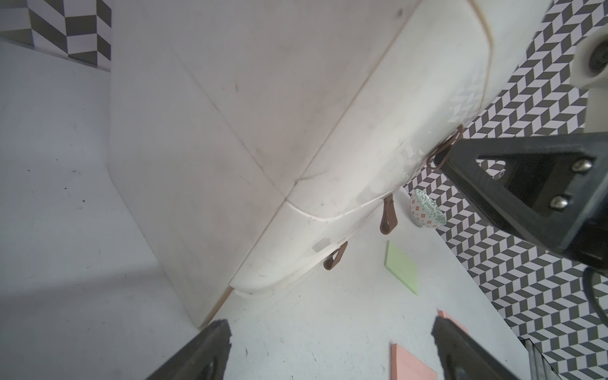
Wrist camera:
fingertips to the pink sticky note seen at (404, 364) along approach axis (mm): 93
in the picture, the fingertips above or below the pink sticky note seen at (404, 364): above
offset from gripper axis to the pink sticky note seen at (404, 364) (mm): 102 right and 203 down
